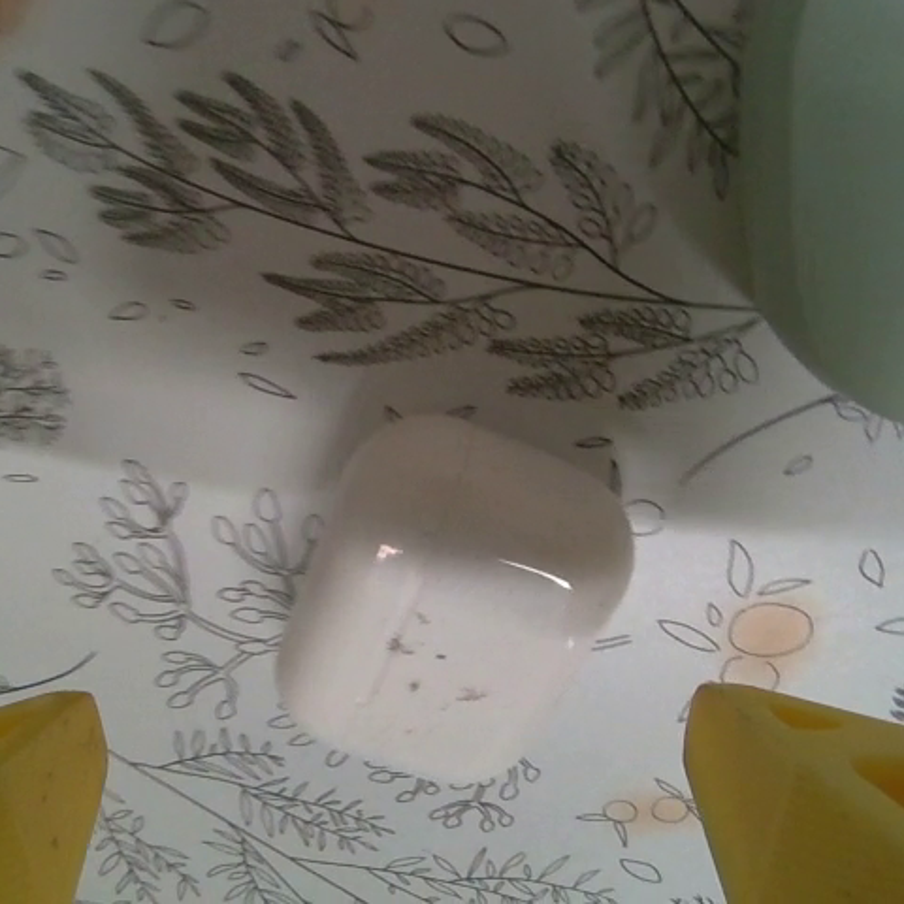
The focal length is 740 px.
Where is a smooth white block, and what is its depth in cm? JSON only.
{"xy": [471, 569], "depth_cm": 10.0}
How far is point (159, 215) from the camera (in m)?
0.108
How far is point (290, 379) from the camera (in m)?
0.115
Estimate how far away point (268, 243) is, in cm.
10.7
